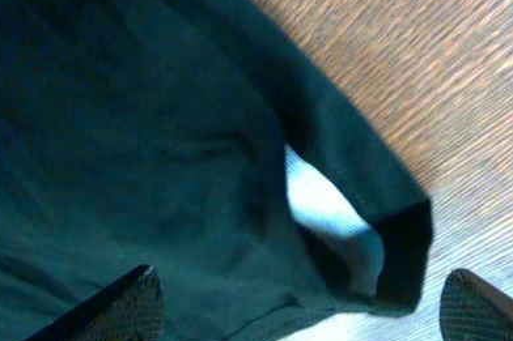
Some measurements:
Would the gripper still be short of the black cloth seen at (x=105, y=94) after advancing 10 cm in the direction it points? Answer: nope
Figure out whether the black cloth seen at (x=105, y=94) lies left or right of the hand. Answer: left
